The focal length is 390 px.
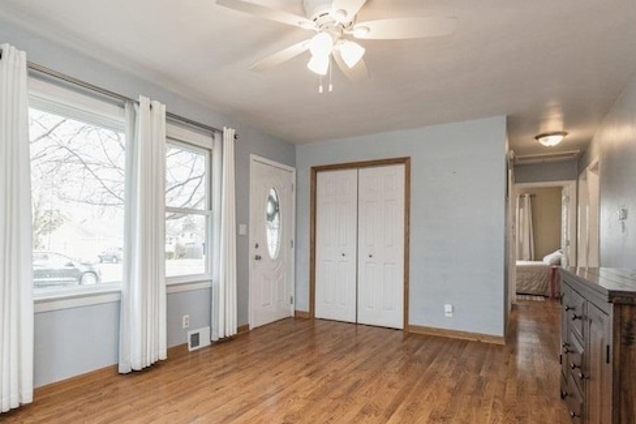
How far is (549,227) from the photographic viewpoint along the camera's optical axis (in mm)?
10675

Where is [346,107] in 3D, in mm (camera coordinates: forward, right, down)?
(4139, 271, -1073)

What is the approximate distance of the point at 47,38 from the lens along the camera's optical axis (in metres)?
2.58

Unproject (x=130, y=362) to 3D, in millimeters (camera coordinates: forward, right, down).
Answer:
(2942, -1523, 1220)

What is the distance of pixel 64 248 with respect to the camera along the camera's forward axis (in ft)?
9.01

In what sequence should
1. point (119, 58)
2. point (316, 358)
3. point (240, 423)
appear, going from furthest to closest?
point (316, 358)
point (119, 58)
point (240, 423)

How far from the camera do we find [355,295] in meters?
5.16

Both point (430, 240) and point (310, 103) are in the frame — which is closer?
point (310, 103)

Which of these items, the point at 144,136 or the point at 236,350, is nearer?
the point at 144,136

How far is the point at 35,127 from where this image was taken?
2.59 metres

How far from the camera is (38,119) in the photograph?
2.61m

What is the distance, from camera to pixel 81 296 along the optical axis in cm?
274

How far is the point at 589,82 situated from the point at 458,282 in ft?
7.35

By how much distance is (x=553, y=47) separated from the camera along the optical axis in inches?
116

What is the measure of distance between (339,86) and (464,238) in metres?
2.26

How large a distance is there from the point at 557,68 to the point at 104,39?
3.41m

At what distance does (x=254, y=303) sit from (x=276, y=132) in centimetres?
219

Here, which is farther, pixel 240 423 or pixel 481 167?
pixel 481 167

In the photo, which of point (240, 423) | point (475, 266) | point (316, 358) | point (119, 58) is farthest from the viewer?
point (475, 266)

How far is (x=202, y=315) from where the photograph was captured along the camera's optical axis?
152 inches

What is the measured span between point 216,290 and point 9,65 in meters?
2.56

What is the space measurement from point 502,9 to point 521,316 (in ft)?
15.5

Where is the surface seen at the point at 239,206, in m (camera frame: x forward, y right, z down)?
(4.47, -0.94, -0.05)
